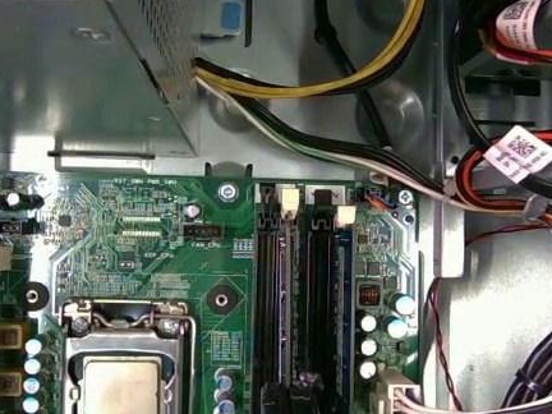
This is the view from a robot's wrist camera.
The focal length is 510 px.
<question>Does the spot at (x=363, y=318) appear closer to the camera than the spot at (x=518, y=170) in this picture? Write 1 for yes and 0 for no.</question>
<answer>0</answer>
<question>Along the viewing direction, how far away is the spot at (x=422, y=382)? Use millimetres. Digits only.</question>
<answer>211</answer>
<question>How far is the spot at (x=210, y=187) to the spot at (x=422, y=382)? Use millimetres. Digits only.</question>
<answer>119</answer>
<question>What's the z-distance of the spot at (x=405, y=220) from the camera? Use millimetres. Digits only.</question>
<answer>211</answer>
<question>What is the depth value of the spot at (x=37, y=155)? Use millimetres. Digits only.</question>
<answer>204</answer>
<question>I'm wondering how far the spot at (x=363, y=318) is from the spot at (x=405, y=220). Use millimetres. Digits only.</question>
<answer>45</answer>
